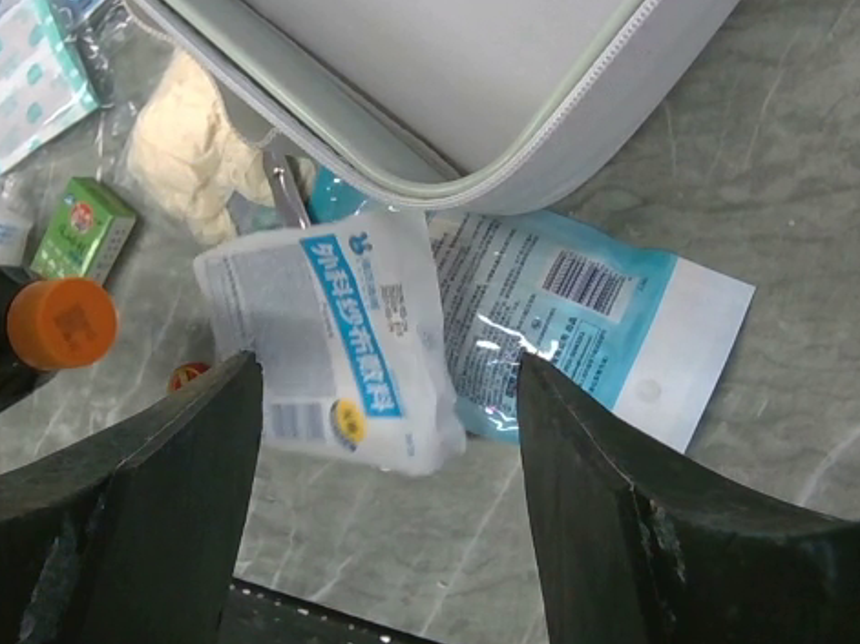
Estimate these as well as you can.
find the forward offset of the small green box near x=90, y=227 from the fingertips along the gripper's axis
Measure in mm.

155 millimeters

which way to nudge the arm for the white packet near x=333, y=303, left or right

left

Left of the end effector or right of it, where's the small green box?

left

